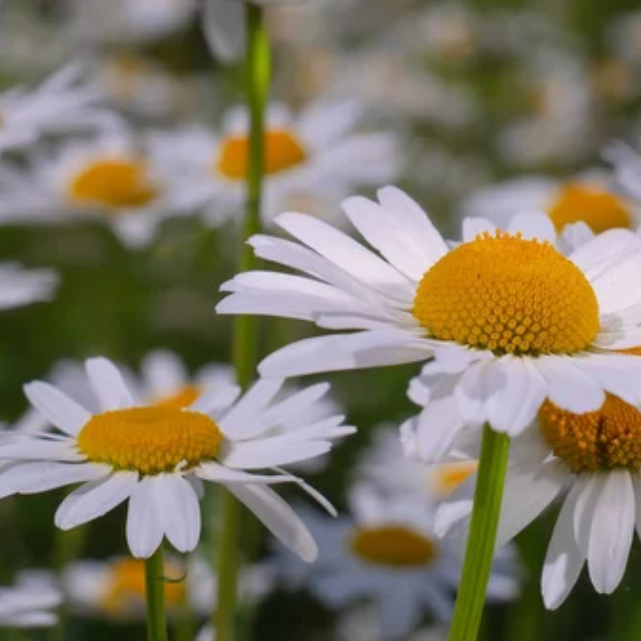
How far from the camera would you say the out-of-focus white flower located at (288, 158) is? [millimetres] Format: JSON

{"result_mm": 368}

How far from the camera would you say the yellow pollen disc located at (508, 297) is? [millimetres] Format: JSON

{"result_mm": 213}

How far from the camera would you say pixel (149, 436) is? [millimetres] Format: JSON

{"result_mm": 226}

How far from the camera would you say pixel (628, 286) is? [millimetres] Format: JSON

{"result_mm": 228}

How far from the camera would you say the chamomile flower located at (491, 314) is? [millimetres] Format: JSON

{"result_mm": 213}

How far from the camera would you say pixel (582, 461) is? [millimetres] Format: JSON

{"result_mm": 225}

